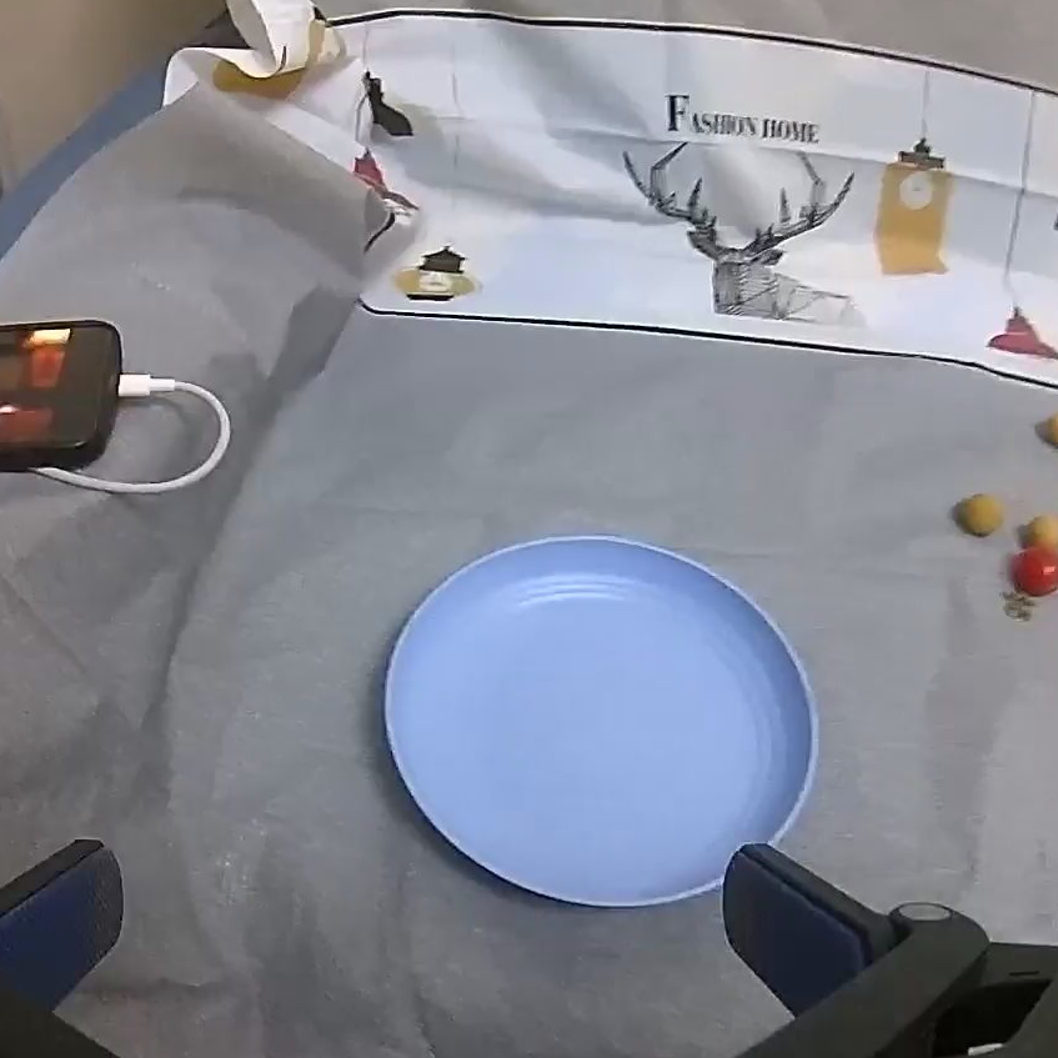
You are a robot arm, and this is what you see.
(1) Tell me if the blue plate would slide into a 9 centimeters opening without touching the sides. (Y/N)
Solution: N
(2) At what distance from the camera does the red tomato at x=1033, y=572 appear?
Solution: That's 46.8 centimeters.
